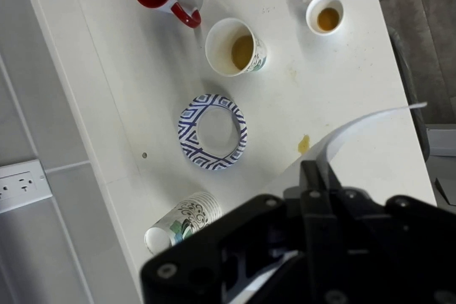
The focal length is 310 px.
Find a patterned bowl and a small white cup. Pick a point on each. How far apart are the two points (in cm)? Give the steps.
Patterned bowl: pixel (213, 129), depth: about 64.0 cm
Small white cup: pixel (312, 17), depth: about 51.2 cm
Difference in the image plane: about 25.3 cm
Depth difference = 64.0 - 51.2 = 12.8 cm
Distance = sqrt(difference in the image plane^2 + depth difference^2) = sqrt(25.3^2 + 12.8^2) = 28.4 cm
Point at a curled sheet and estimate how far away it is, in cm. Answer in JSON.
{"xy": [321, 157], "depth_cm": 16.5}
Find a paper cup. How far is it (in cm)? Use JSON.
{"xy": [229, 28], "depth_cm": 50.7}
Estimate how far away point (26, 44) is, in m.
0.572
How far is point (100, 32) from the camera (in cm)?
69.3
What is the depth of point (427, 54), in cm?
124.0
